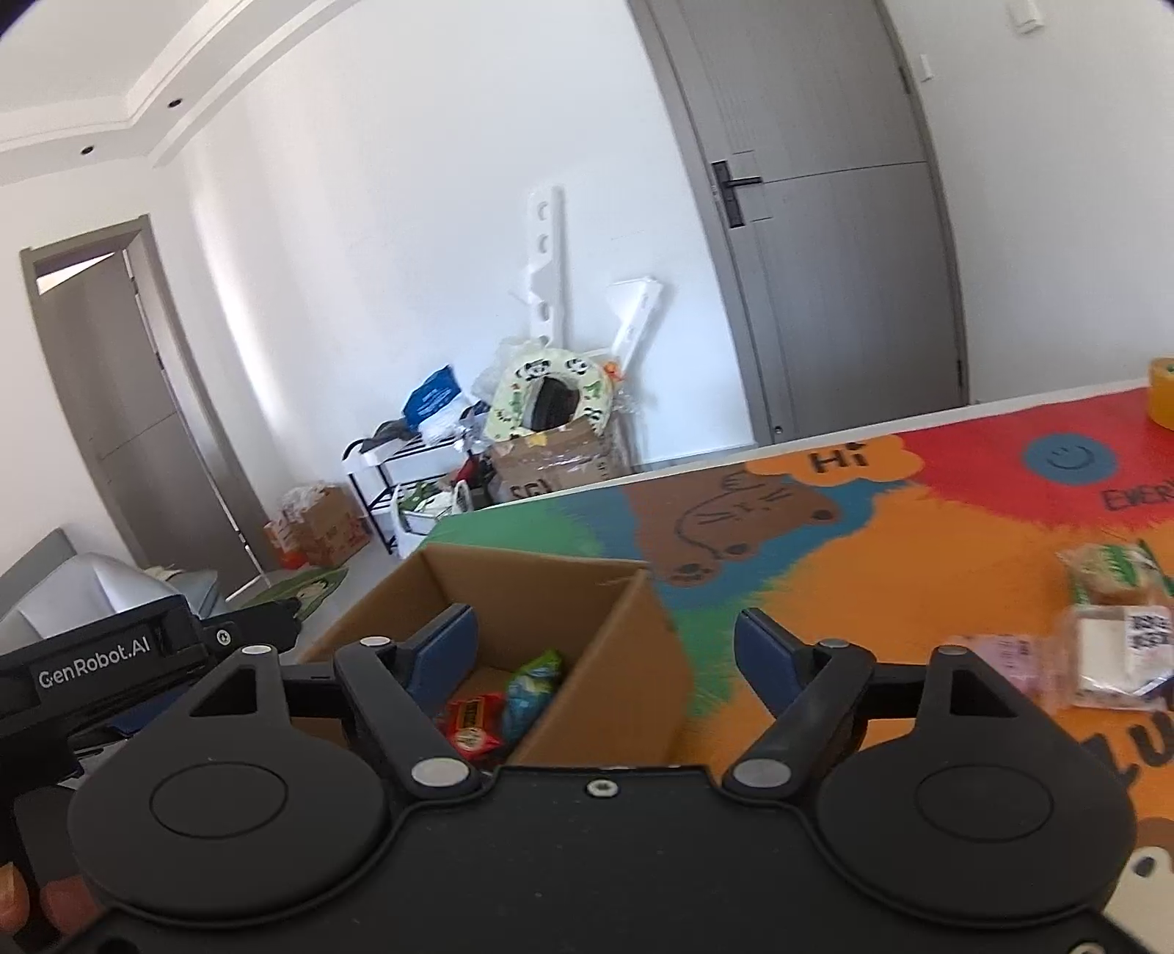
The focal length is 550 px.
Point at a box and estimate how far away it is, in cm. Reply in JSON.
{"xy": [560, 459], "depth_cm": 174.9}
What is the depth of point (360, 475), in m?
2.194
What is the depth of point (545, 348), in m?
1.609
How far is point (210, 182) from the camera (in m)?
1.790
